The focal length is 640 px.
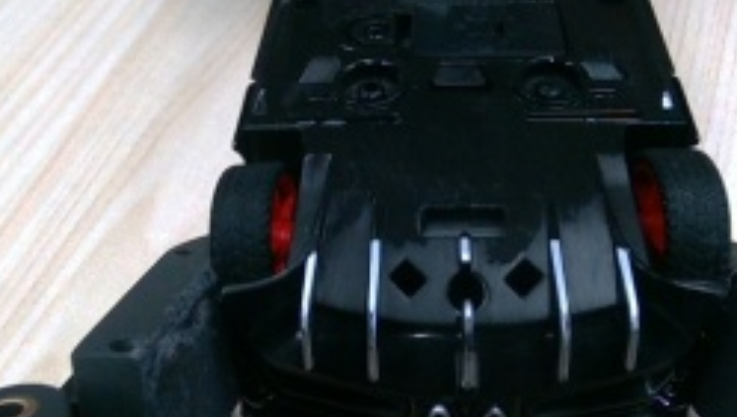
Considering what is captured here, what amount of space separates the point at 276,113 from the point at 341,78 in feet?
0.035

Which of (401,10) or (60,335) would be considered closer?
(401,10)

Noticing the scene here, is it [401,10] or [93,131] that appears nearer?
[401,10]

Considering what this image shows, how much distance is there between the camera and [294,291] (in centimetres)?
7.4

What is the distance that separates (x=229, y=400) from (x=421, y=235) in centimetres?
3.4

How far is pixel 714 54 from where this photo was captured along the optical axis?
137 millimetres

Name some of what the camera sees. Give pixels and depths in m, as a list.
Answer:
- toy car (463,214): 0.076 m

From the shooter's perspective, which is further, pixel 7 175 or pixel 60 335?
pixel 7 175

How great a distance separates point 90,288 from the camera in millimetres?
140

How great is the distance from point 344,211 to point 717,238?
0.044 m

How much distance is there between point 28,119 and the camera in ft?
0.560

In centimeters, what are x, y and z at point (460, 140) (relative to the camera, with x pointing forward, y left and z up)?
(8.2, -1.2, 0.9)

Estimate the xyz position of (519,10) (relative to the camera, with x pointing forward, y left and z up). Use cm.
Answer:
(9.6, -2.3, 3.0)

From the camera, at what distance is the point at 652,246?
7.7 centimetres

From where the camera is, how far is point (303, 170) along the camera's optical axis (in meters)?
0.087

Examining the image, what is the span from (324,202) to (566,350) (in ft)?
0.107

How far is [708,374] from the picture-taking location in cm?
8.0

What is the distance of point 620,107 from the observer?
0.272 feet
